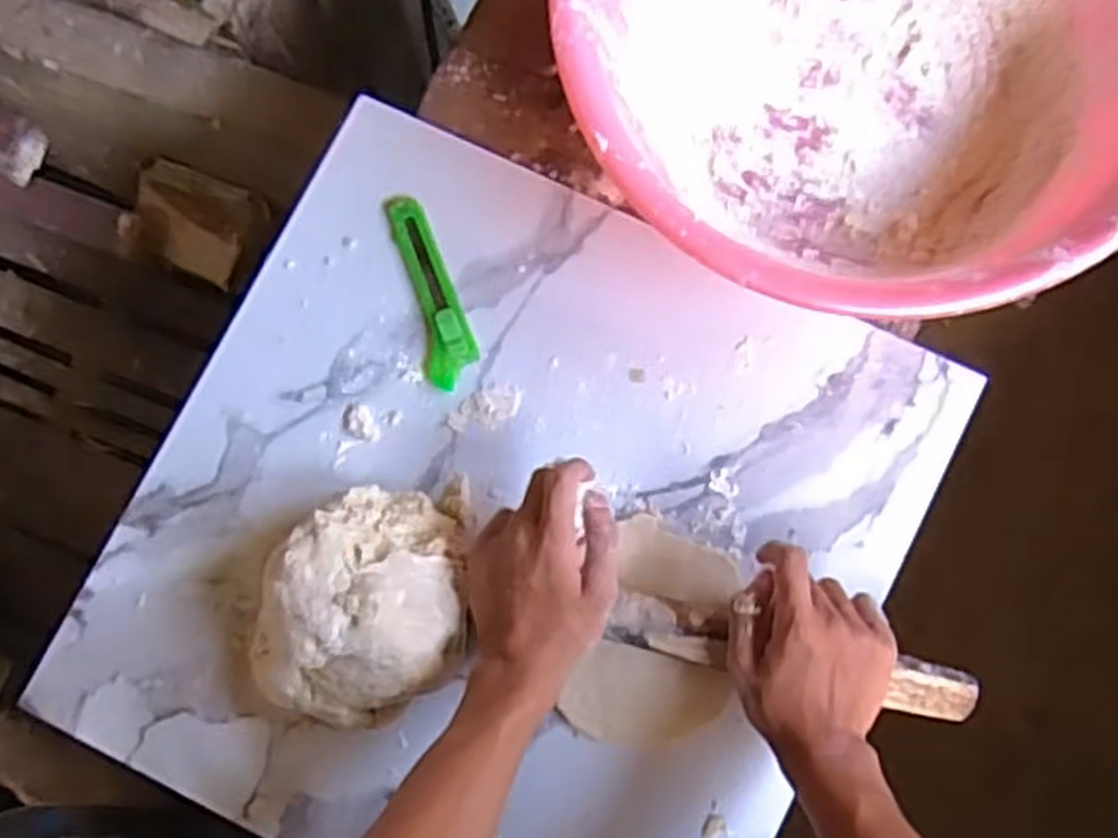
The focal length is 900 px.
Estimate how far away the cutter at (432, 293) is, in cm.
63.5
